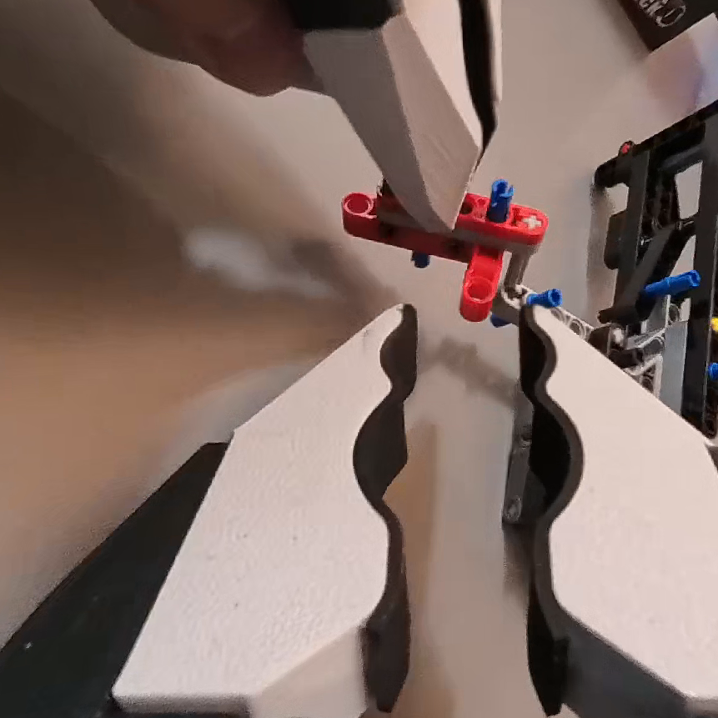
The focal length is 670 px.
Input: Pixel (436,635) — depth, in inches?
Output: 6.2
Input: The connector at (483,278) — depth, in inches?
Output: 5.9
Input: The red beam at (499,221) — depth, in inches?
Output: 5.8
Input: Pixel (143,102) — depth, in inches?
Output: 6.0
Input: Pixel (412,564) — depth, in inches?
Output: 6.2
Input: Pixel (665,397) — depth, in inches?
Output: 7.3
